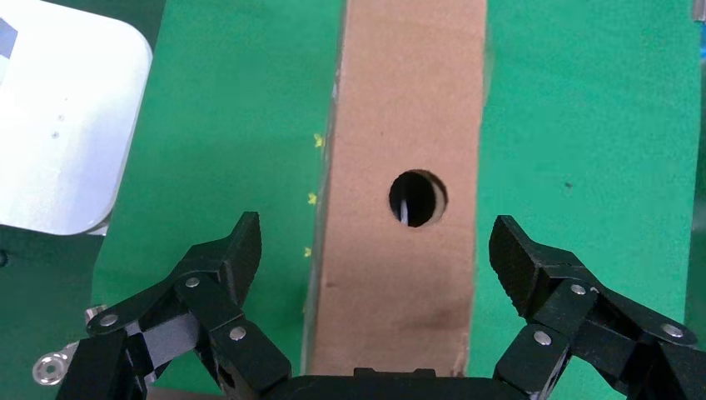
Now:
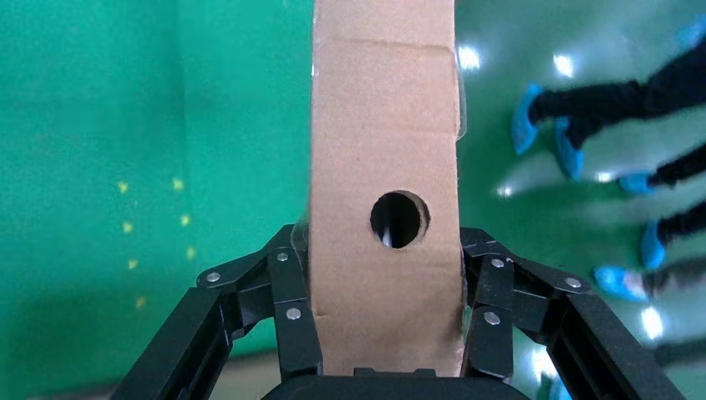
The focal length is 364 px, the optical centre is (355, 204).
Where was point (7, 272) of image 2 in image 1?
[164, 229]
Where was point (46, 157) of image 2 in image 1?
[233, 88]
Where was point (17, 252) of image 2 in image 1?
[178, 207]
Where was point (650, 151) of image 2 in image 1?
out of view
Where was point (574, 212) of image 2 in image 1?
out of view
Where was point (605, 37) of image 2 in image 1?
out of view
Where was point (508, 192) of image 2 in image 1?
out of view
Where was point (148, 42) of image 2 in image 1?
out of view
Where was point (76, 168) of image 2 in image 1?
[263, 111]
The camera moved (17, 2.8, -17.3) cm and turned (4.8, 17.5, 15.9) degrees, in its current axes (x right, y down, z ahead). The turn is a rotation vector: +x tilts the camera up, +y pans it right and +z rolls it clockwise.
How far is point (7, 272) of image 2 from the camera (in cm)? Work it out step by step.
Match in image 1: (164, 229)
Lens distortion: small
With the camera's turn undone = (164, 229) rotated by (-4.8, -17.5, -15.9) degrees = (9, 354)
Disparity in y = 354 - 272 = 82 px
Pixels from centre = 354 - 204 = 150 px
Depth = (focal length * move down - pixels from centre * move ahead) / disparity = (364 * 2.8 - 150 * (-17.3)) / 82 = (1019.2 - (-2595)) / 82 = 3614.2 / 82 = 44.1 cm
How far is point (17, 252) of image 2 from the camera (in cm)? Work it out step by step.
Match in image 1: (178, 207)
Lens distortion: small
With the camera's turn undone = (178, 207) rotated by (-4.8, -17.5, -15.9) degrees = (24, 320)
Disparity in y = 320 - 252 = 68 px
Pixels from centre = 320 - 204 = 116 px
Depth = (focal length * move down - pixels from centre * move ahead) / disparity = (364 * 2.8 - 116 * (-17.3)) / 68 = (1019.2 - (-2006.8)) / 68 = 3026 / 68 = 44.5 cm
